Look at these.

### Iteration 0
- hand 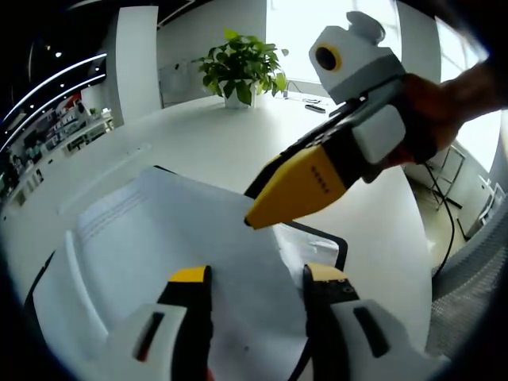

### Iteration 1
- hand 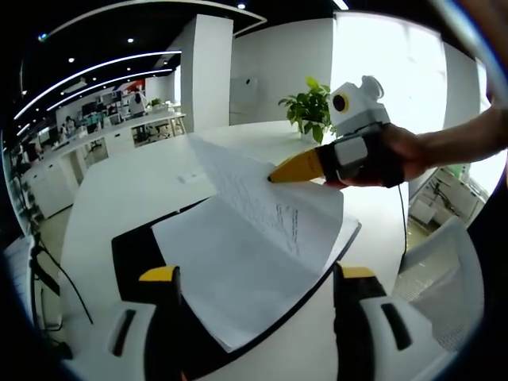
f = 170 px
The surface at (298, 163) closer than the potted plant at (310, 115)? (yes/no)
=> yes
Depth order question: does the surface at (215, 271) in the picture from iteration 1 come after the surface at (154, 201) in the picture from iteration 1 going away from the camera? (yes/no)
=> no
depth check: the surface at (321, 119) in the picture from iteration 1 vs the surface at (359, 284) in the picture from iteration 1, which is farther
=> the surface at (321, 119) in the picture from iteration 1
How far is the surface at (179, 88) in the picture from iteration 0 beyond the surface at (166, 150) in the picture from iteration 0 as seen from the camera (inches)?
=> 82.8in
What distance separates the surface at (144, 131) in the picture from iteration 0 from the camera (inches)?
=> 18.5in
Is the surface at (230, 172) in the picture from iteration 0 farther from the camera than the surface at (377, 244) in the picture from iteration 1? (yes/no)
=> no
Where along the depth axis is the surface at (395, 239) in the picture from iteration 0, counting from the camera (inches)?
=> 5.5in
